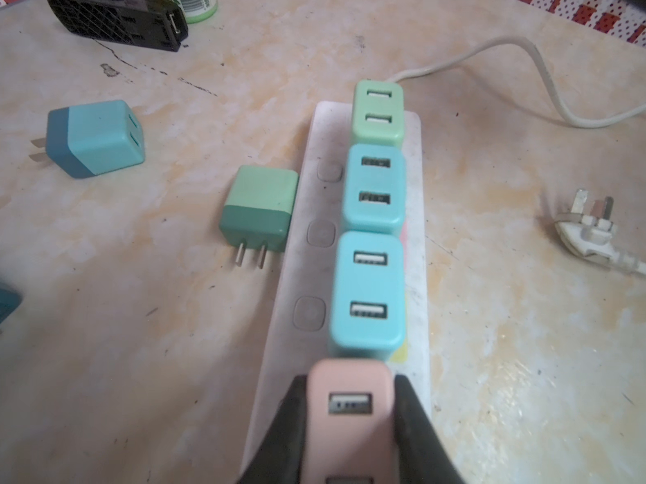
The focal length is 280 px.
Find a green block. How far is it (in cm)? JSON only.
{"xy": [378, 99], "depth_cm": 14.4}
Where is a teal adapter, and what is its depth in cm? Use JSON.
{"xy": [378, 251], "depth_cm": 10.3}
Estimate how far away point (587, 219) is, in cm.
17.5
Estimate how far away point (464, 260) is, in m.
0.187
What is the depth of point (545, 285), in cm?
18.3
